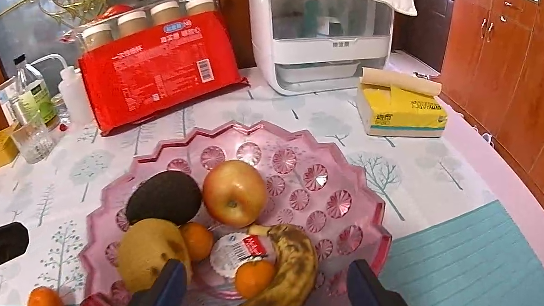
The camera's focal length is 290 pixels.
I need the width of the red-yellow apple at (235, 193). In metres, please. 0.066 metres.
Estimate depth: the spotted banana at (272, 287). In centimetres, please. 20.9 centimetres.
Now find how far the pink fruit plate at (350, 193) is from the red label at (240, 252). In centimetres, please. 12.5 centimetres.
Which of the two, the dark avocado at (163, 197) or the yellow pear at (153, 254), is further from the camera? The dark avocado.
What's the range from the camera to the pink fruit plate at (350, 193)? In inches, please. 10.5 inches.
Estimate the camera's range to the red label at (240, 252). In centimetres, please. 28.7 centimetres.
